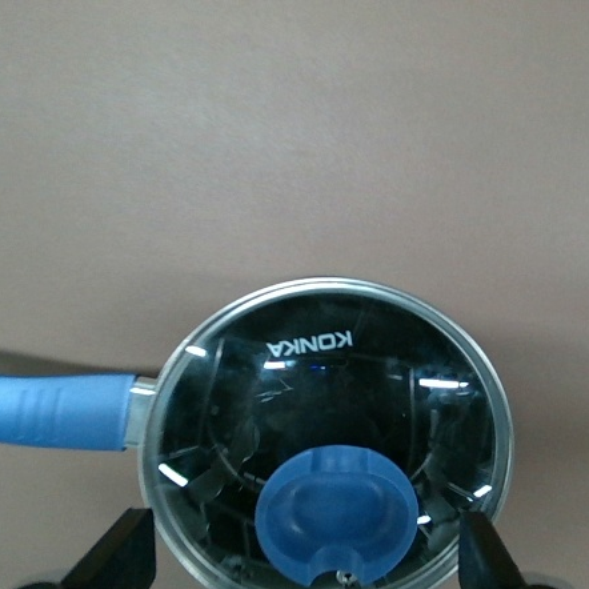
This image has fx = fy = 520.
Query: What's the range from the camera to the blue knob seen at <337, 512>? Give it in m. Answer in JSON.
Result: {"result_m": 0.190}
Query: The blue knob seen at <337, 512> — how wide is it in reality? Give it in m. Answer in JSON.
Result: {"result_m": 0.060}
